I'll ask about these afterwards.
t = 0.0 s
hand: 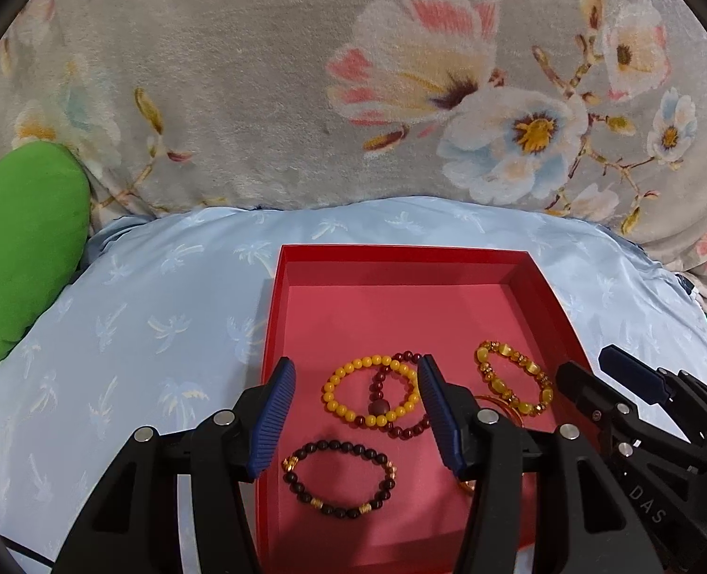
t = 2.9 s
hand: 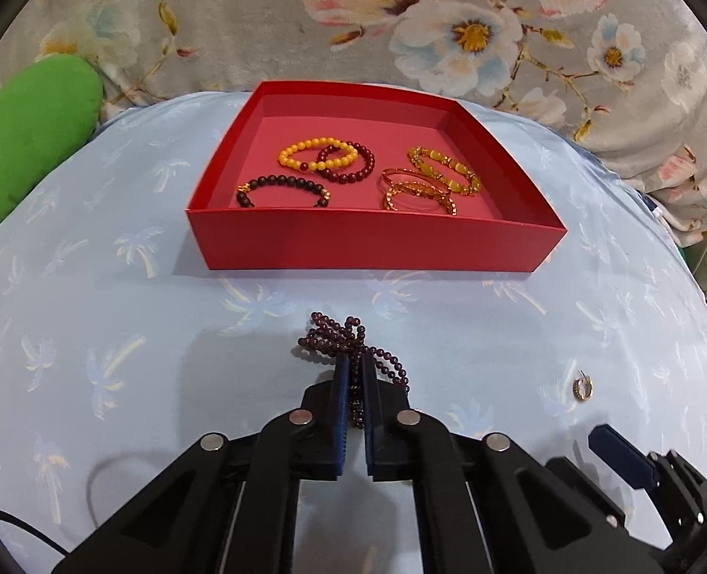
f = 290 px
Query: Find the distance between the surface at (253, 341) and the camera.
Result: about 13.6cm
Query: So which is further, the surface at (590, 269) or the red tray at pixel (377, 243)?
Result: the surface at (590, 269)
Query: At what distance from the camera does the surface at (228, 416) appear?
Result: about 11.4cm
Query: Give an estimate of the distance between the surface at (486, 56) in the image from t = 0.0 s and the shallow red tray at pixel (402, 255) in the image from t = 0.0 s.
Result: about 23.6cm
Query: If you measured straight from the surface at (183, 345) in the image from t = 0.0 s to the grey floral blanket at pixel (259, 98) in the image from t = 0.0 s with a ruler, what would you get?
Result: about 25.6cm
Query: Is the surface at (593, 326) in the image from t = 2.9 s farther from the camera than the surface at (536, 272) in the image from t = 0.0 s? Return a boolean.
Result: false
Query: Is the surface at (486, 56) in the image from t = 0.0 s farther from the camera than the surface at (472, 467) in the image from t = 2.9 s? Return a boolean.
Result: true
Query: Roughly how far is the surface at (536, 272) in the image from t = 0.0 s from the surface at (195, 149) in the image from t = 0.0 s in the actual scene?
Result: about 40.3cm
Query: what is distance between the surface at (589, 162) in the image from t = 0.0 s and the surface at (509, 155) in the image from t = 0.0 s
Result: about 15.4cm
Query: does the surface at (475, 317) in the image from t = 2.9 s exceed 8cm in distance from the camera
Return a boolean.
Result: true
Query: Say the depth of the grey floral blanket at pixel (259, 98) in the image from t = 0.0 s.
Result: about 24.8cm
